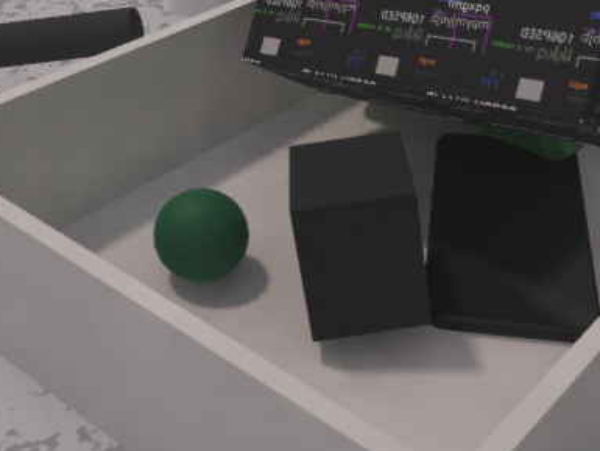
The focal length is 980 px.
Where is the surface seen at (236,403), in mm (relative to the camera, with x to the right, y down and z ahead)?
(-18, 51, 289)

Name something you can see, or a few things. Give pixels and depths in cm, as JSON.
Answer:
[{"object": "ball", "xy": [201, 234], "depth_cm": 39.9}, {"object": "phone", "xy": [508, 242], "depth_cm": 43.5}]

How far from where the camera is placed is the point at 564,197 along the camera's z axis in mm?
465

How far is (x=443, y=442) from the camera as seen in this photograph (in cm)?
35.1

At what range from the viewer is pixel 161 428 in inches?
12.91

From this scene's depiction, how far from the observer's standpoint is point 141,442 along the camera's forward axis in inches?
13.50

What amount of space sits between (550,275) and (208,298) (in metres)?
0.146

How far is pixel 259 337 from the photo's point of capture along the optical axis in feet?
1.301

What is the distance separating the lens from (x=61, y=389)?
0.368m

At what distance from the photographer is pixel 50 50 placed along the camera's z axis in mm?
487

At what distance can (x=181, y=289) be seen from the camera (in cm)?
42.1

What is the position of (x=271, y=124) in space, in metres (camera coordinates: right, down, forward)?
(-0.015, -0.055, 0.537)
